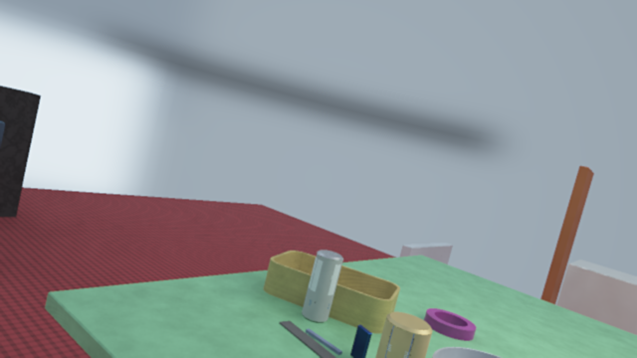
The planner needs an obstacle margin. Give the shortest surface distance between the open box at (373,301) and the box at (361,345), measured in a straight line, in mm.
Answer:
123
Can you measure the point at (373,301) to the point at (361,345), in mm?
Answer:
147
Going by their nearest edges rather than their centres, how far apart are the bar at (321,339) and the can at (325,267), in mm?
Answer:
44
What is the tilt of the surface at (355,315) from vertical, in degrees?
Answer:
0
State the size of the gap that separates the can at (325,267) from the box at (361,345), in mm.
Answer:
113
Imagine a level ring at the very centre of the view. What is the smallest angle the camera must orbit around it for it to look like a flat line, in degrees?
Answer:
4
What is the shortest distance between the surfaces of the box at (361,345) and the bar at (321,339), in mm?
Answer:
15
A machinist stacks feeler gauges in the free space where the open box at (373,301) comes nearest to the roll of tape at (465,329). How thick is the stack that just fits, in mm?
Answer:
79
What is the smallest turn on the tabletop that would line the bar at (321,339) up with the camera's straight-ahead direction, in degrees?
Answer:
46
